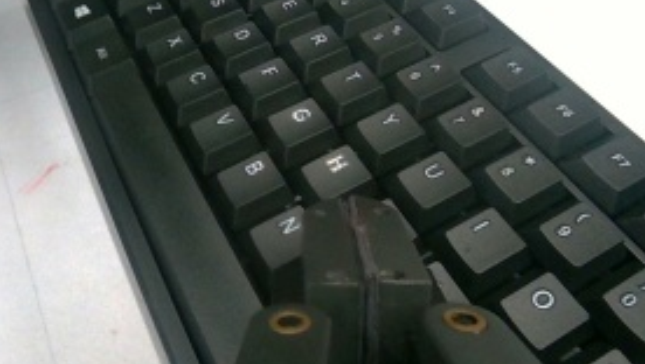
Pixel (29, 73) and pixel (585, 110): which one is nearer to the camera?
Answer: Pixel (585, 110)
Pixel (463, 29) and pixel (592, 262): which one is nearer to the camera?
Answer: Pixel (592, 262)
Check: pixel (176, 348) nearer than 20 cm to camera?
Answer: Yes
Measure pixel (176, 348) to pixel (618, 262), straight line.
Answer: Around 9.9 cm
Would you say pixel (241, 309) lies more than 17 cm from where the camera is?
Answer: No
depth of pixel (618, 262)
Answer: Around 11.4 cm
